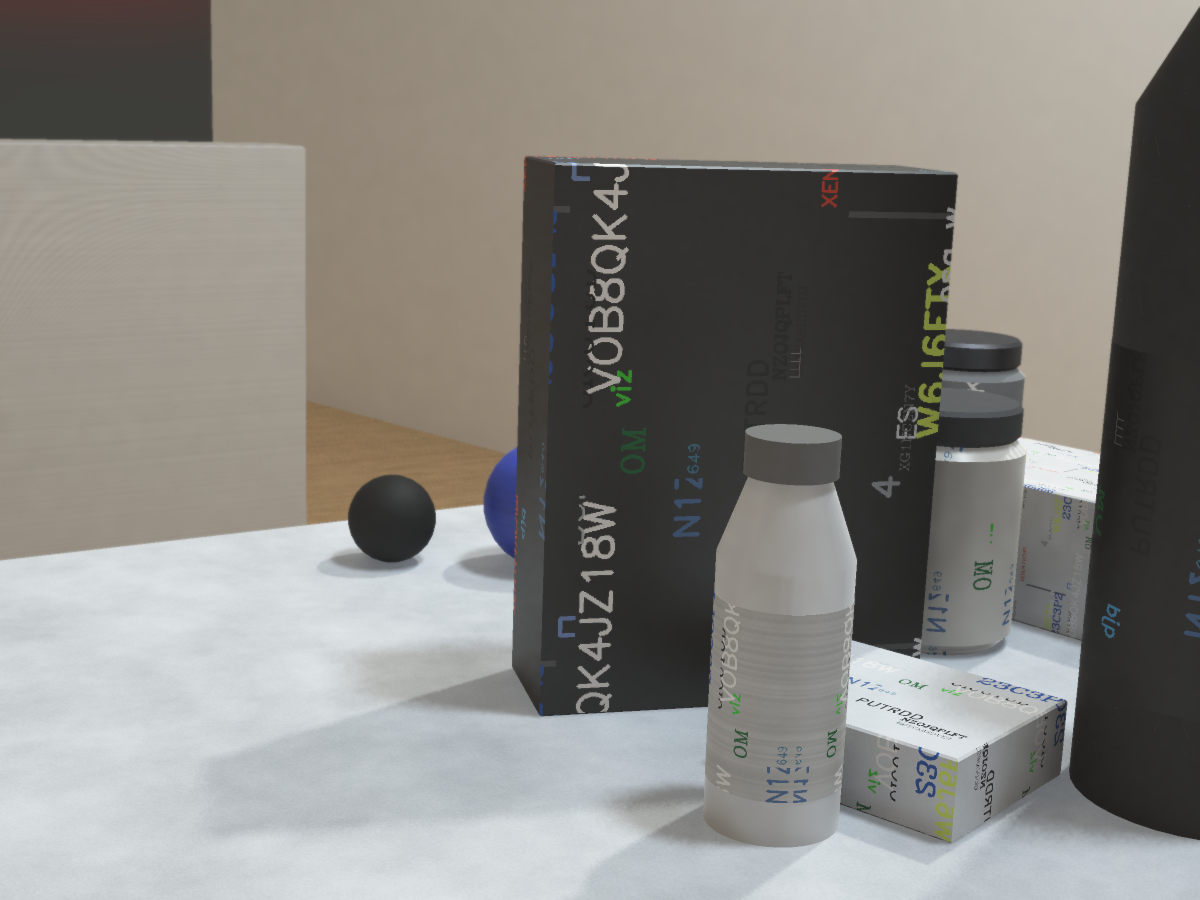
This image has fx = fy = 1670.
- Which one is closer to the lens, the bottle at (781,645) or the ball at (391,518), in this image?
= bottle
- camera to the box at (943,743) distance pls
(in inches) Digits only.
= 21.2
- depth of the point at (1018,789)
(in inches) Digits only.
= 22.1
